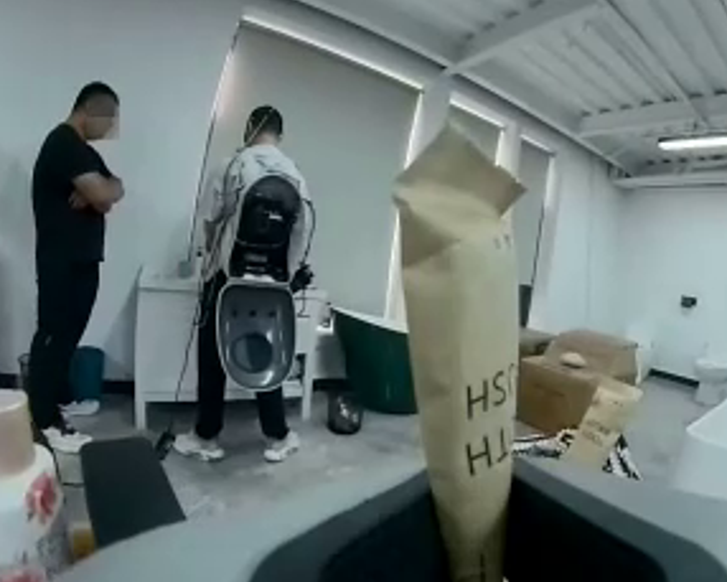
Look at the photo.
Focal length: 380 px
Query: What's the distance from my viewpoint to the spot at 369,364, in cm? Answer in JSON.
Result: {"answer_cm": 256.6}
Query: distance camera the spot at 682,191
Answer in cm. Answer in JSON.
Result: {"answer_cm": 355.8}
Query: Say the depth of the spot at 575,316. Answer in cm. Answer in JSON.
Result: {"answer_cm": 437.0}
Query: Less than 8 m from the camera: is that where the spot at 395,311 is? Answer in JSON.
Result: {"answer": true}
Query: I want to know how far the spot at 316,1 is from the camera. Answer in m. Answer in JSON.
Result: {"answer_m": 2.341}
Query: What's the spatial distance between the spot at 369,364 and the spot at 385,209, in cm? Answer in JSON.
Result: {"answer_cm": 132.5}
